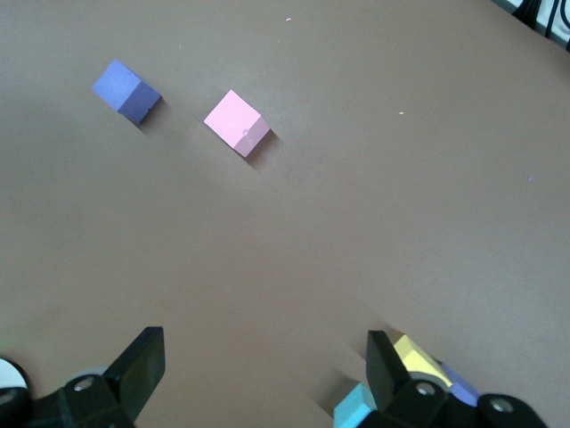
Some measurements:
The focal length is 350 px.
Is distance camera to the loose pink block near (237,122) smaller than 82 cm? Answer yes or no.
Yes.
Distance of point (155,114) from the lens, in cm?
56.5 cm.
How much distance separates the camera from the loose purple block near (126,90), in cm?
51.0 cm.
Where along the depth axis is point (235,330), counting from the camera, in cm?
53.6 cm.
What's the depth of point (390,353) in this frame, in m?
0.128 m.
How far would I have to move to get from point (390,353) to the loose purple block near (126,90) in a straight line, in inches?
20.9 in.
